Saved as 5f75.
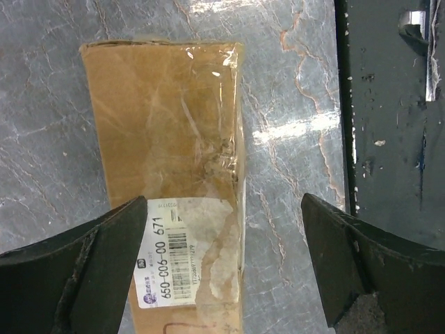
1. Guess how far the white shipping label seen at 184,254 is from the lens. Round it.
I'd say 16cm.
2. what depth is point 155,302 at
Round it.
The camera is 17cm from point 155,302.
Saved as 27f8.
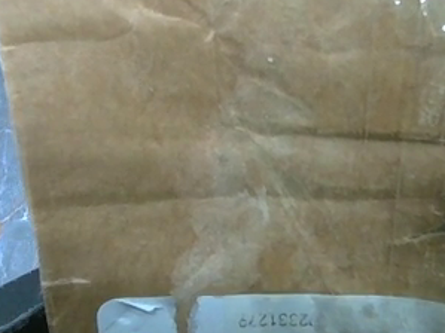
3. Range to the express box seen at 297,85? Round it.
About 6cm.
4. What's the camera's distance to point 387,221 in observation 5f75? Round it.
Its depth is about 25cm.
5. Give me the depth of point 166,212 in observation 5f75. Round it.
I'd say 15cm.
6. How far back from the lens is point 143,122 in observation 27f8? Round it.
Around 7cm.
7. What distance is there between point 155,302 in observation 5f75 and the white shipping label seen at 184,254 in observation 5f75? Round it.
About 4cm.
